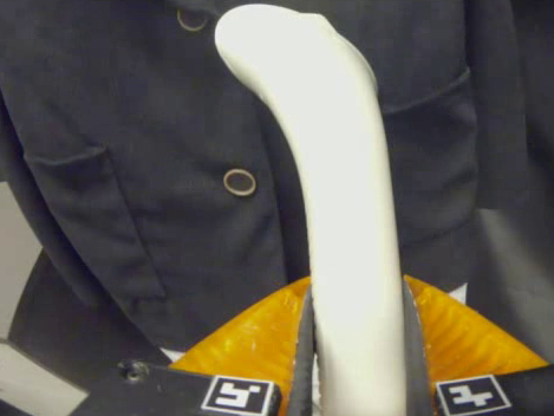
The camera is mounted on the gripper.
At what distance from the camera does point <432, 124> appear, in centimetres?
Roughly 25.3 cm from the viewpoint.
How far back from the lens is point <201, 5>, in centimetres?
19.5 cm.
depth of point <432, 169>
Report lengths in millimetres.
Somewhere near 275 mm.
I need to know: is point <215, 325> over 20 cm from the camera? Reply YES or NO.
YES
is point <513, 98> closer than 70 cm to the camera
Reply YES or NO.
YES
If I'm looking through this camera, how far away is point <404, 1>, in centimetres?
It's roughly 21.1 cm from the lens.
